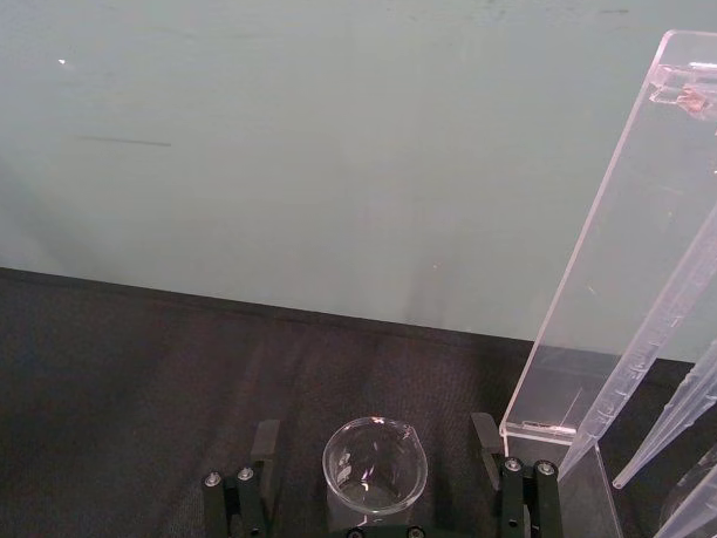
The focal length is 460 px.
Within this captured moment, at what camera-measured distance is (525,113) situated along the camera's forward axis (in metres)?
0.459

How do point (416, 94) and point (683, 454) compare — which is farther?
point (416, 94)

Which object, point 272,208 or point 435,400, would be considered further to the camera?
point 272,208

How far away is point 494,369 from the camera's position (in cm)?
26.9

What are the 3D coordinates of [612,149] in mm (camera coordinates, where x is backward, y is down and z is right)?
(-468, -122, 258)

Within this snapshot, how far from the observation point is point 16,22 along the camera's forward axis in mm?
481

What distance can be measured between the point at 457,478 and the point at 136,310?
0.708 feet

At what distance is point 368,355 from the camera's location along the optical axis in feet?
0.888

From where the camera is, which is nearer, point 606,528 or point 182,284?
point 606,528

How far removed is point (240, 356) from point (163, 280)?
0.483 metres

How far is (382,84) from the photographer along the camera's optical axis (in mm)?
464

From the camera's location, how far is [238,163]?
54.8 centimetres

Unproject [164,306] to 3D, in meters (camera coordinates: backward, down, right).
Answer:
(-0.296, 0.024, -0.125)

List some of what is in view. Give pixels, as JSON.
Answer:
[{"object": "small beaker", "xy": [375, 463]}, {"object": "tall acrylic rack", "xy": [616, 260]}]

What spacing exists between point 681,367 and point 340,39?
389 mm

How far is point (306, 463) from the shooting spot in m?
0.223

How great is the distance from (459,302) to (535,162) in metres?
0.225

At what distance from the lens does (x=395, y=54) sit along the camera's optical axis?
17.49 inches
